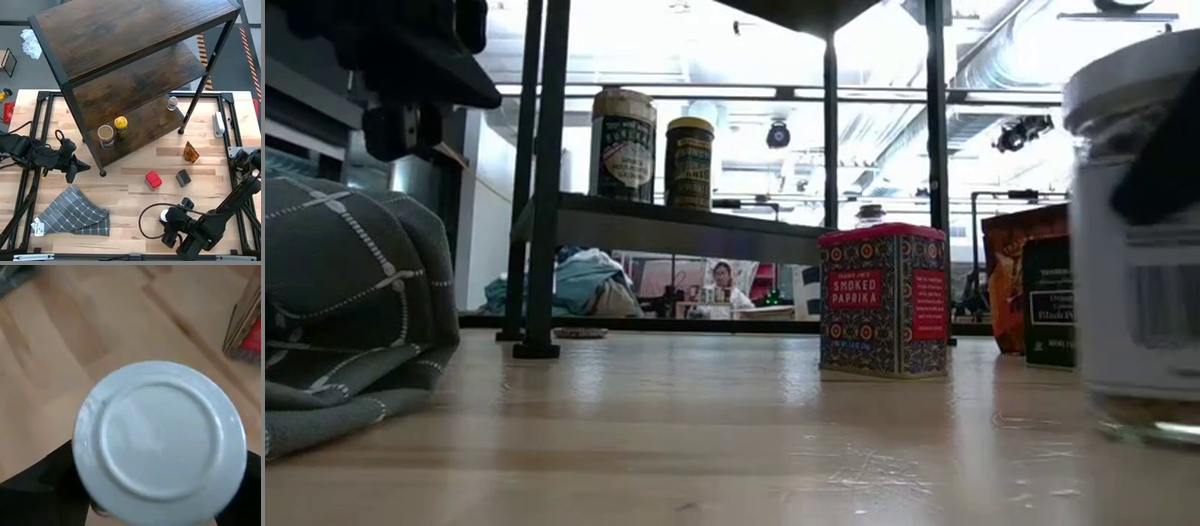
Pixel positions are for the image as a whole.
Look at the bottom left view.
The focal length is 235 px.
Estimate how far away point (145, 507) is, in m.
0.062
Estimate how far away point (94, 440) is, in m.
0.068
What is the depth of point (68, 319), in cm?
21.5
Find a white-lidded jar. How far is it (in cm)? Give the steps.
Position in the image: (160, 439)
Endpoints: (72, 443), (245, 443)
Size in the image = 245 - 72 = 173 px
Physical size ≈ 5.0 cm
Depth = focal length · physical size / size in the image = 235 · 5.0 / 173 = 6.8 cm
